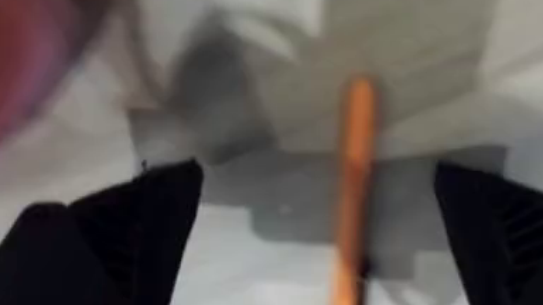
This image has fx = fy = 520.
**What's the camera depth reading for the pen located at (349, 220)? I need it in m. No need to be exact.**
0.21

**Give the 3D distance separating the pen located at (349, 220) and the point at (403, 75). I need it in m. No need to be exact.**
0.06

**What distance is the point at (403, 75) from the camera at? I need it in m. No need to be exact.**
0.19

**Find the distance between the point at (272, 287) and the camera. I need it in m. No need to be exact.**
0.24

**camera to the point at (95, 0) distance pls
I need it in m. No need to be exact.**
0.19

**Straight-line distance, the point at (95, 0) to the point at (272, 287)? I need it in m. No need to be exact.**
0.14

